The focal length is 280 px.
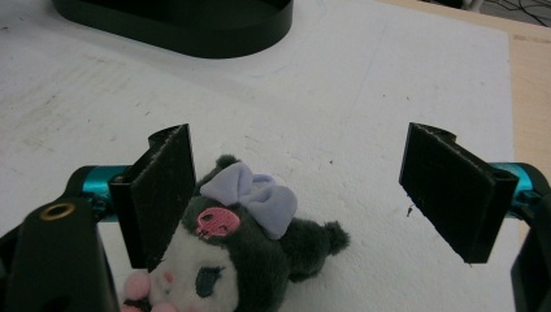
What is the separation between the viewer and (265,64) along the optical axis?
26.5cm

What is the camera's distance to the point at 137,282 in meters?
0.107

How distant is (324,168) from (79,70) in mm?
238

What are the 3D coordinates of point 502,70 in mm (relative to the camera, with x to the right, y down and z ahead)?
(214, -80, 264)

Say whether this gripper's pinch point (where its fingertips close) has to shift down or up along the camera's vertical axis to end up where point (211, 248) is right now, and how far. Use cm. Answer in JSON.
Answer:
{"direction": "down", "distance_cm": 2.9}

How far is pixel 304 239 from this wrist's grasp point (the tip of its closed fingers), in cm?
3.6

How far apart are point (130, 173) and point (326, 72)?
219 millimetres

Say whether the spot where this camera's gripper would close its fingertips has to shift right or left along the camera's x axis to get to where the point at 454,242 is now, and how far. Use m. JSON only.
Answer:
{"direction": "right", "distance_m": 0.045}

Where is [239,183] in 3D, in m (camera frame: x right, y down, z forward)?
(-0.017, 0.014, 0.137)

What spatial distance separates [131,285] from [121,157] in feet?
0.380

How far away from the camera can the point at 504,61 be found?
0.894 ft

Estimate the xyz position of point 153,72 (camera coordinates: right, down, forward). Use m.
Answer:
(-0.110, -0.076, 0.256)

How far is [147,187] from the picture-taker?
76mm

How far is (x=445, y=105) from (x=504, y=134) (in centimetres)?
4.7

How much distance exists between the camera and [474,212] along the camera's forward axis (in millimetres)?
76

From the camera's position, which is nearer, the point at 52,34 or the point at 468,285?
the point at 468,285

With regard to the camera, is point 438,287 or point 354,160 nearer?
point 438,287

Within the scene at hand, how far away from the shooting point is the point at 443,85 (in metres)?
0.250

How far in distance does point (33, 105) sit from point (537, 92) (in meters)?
0.428

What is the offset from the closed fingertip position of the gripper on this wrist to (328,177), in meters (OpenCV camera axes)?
(0.027, 0.008, 0.078)

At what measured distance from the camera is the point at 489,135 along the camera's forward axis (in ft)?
0.704

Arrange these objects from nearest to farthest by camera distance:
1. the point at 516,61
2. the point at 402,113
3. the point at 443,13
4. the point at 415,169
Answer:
the point at 415,169, the point at 402,113, the point at 516,61, the point at 443,13

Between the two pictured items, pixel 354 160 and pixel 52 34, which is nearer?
pixel 354 160

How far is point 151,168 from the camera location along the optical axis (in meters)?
0.078

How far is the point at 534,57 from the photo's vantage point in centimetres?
27.9

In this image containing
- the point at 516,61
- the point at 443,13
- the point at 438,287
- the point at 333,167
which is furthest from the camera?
the point at 443,13

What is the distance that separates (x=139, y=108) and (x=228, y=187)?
0.140 m
